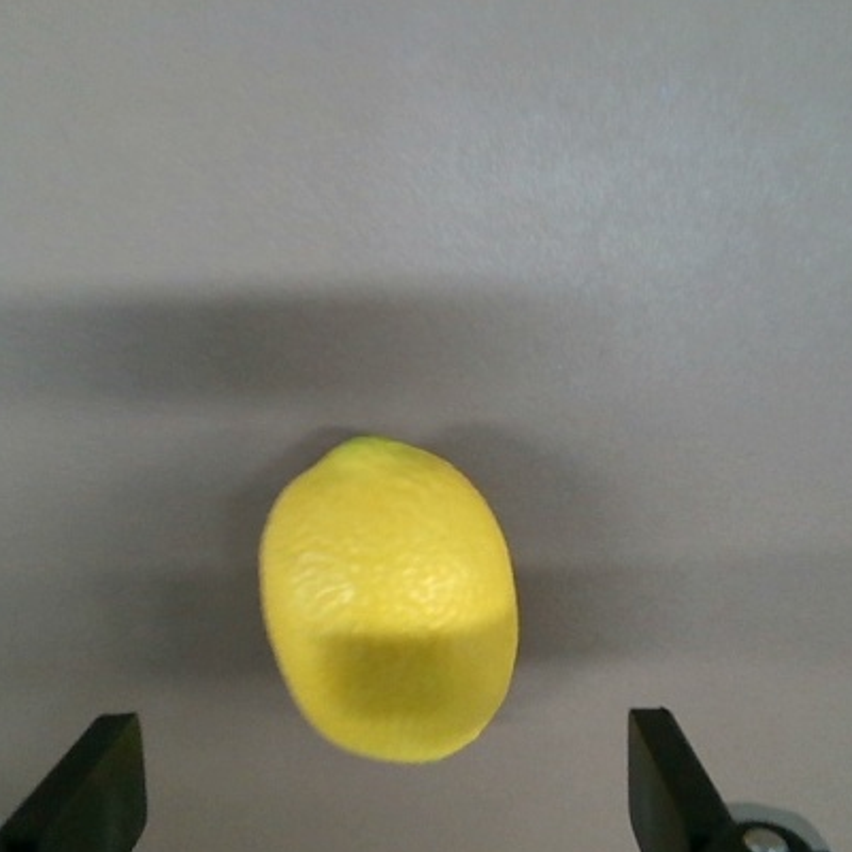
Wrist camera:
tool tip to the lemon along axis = 0.040 m
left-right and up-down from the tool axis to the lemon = 0.002 m left, 0.020 m up
